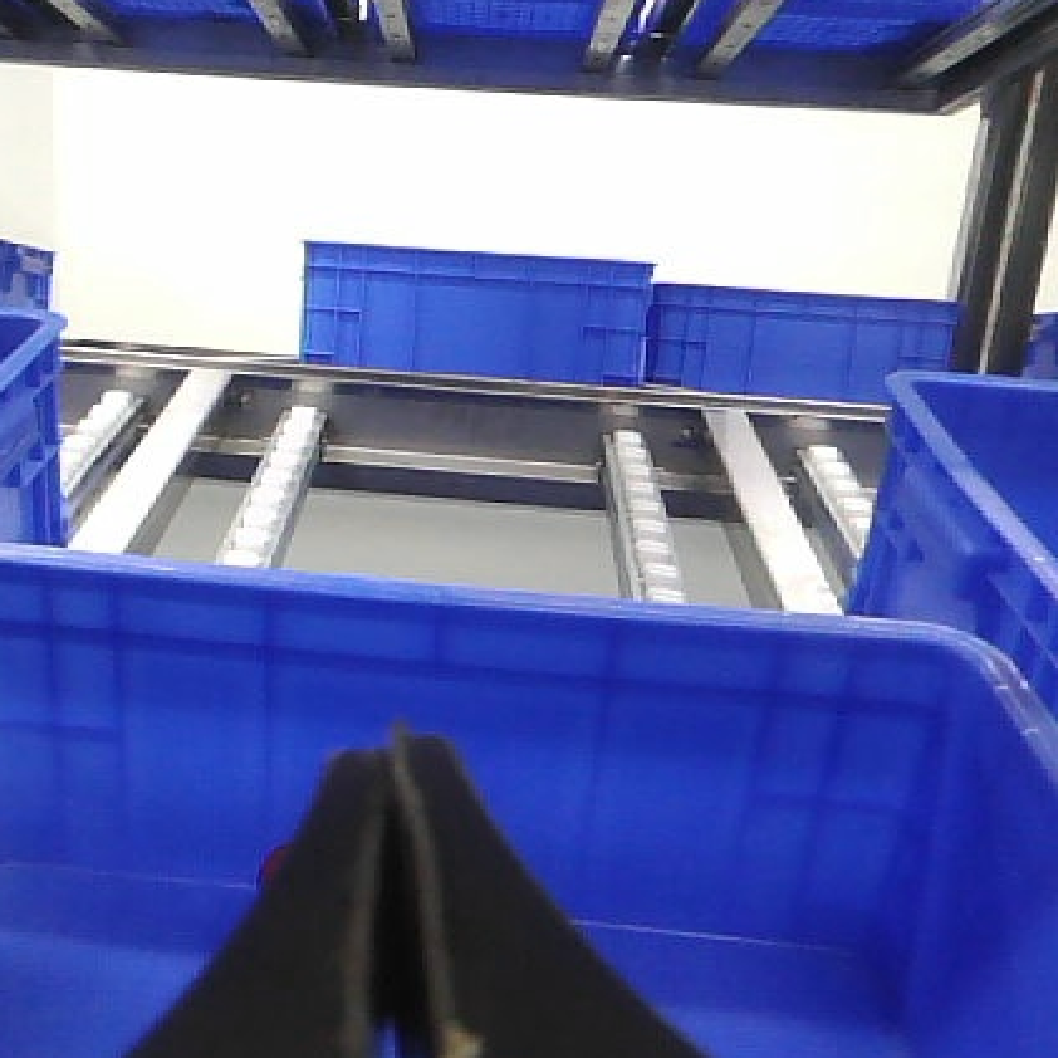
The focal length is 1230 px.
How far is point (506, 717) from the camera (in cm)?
49.9
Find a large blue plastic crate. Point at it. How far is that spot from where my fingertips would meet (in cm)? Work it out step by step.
Where the fingertips would meet: at (390, 836), depth ~ 11.7 cm
Large blue plastic crate: at (383, 307), depth ~ 144.6 cm
Ahead = object depth - fingertip depth = 144.6 - 11.7 = 132.9 cm
Right of the fingertips ~ -0.1 cm
Down from the fingertips ~ -26.0 cm
Total distance = sqrt(ahead**2 + right**2 + down**2) = sqrt(132.9**2 + (-0.1)**2 + (-26.0)**2) = 135.4 cm
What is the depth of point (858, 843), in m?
0.506
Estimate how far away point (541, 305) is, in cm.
143.2
